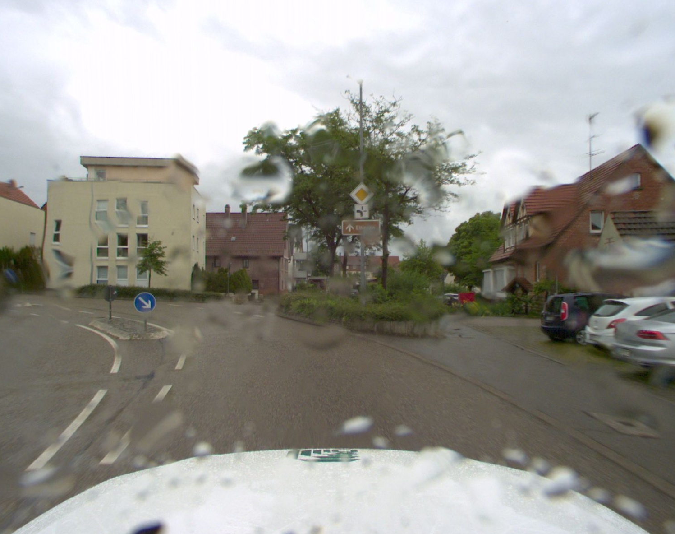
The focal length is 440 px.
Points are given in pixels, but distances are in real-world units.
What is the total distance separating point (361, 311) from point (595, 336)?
6192 millimetres

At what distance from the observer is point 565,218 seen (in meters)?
28.1

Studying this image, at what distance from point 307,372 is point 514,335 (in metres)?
11.5

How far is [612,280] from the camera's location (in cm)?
2009

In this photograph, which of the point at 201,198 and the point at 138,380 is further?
the point at 201,198

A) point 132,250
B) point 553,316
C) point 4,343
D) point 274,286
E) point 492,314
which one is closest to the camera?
point 4,343

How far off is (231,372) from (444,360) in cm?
400

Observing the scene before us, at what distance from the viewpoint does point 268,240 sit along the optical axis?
169 feet

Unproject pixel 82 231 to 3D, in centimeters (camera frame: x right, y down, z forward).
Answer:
(-2171, -290, 3612)

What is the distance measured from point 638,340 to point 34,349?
42.2ft

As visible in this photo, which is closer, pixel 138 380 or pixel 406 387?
pixel 406 387

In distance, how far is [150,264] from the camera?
105ft

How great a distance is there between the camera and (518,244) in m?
34.4

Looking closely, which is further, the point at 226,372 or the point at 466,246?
the point at 466,246

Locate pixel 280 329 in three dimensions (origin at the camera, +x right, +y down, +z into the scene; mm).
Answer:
(-1861, 1990, 13803)

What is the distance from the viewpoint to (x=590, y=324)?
11.7 metres

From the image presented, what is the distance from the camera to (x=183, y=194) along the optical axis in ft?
123

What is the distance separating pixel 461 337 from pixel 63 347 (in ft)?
39.0

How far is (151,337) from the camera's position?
12.1 m

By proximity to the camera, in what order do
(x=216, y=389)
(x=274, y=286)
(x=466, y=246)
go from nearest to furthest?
1. (x=216, y=389)
2. (x=274, y=286)
3. (x=466, y=246)

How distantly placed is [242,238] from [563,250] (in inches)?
1389

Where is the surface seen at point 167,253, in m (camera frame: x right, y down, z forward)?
(-14.81, -1.10, 37.04)

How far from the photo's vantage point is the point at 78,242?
3602cm
